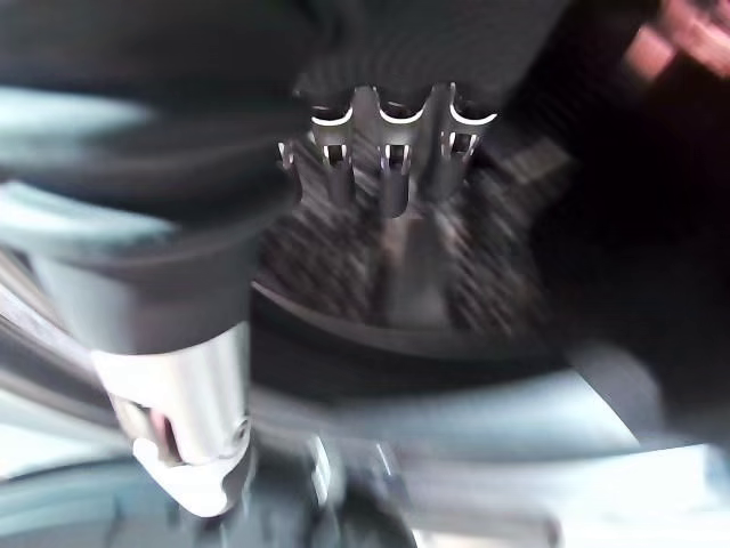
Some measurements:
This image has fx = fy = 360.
true distance the surface at (690, 301) to the surface at (695, 412) (cm)	4.1
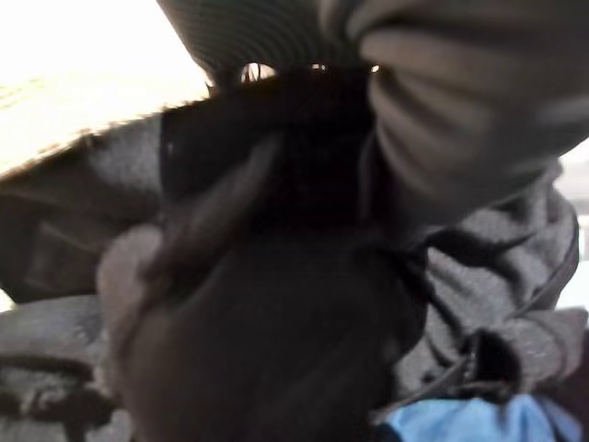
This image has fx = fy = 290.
true distance the surface at (178, 383) to the surface at (378, 86) (cm)	9.4
